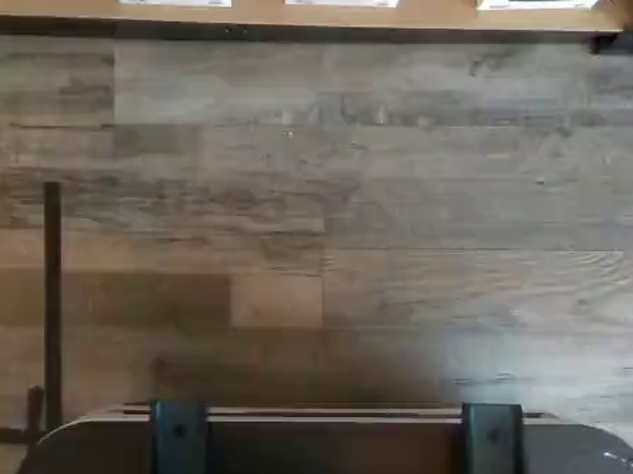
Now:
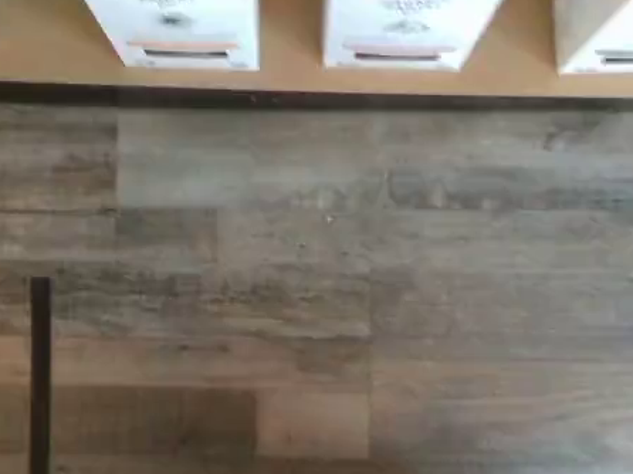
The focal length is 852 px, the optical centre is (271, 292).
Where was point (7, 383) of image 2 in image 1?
[26, 268]
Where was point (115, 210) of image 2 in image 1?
[113, 126]
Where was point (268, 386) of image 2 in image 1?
[241, 271]
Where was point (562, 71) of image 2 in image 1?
[480, 8]
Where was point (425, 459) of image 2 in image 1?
[367, 329]
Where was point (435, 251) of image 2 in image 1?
[378, 160]
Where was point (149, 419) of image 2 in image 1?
[143, 298]
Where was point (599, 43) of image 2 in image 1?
out of view
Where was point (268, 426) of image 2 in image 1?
[240, 304]
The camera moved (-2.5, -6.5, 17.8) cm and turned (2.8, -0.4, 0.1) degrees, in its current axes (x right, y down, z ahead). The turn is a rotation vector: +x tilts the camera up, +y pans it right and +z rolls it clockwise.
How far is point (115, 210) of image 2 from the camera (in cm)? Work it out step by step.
Same point in image 1: (113, 126)
Lens distortion: small
Corrected for the turn = (113, 126) rotated by (-2.8, 0.4, -0.1) degrees = (120, 169)
Disparity in y = 169 - 210 = -41 px
Pixels from centre = 169 - 292 = -123 px
Depth = (focal length * move down - pixels from centre * move ahead) / disparity = (852 * (-6.5) - (-123) * 17.8) / (-41) = (-5538 - (-2189.4)) / (-41) = -3348.6 / (-41) = 81.7 cm
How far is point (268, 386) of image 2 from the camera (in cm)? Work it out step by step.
Same point in image 1: (241, 271)
Lens distortion: small
Corrected for the turn = (241, 271) rotated by (-2.8, 0.4, -0.1) degrees = (247, 313)
Disparity in y = 313 - 386 = -73 px
Pixels from centre = 313 - 292 = 21 px
Depth = (focal length * move down - pixels from centre * move ahead) / disparity = (852 * (-6.5) - 21 * 17.8) / (-73) = (-5538 - 373.8) / (-73) = -5911.8 / (-73) = 81.0 cm
